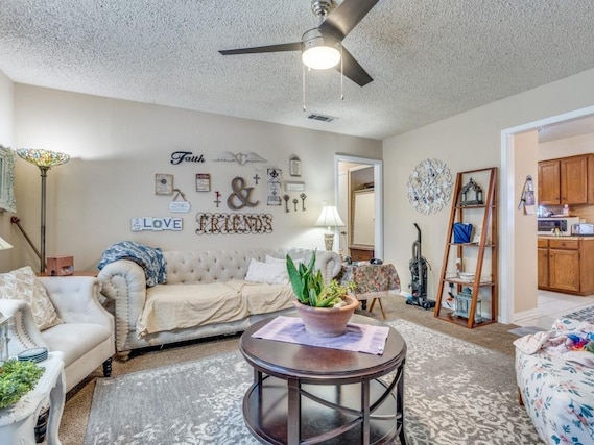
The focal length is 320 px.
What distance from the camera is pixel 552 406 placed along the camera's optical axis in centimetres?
141

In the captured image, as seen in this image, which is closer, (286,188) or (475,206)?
(475,206)

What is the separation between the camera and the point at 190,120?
3.87 m

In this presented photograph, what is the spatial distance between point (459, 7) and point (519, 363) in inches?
88.6

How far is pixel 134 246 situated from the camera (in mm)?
3205

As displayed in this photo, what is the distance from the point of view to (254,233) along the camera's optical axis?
4.24 meters

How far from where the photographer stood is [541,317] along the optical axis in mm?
3837

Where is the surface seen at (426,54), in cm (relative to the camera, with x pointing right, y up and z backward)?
(107, 139, -262)

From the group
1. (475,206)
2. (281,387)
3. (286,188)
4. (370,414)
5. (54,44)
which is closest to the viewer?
(370,414)

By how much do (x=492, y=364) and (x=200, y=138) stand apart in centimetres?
379

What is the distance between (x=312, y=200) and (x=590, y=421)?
371cm

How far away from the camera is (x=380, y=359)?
1.42 meters

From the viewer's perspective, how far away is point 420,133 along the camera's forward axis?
4.62m

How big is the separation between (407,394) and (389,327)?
627 mm

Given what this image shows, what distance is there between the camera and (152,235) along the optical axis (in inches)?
145

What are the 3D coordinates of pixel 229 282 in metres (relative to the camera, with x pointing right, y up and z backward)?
(-0.76, -0.68, -3.57)

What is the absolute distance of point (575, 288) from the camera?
4.89 metres

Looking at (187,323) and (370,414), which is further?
(187,323)

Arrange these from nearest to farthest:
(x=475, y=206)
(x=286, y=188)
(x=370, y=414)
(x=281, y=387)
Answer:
1. (x=370, y=414)
2. (x=281, y=387)
3. (x=475, y=206)
4. (x=286, y=188)

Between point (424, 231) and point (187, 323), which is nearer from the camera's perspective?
point (187, 323)

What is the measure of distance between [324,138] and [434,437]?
3.94m

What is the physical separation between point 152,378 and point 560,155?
680cm

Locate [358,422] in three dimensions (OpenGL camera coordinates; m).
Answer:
(0.27, -0.88, -1.40)
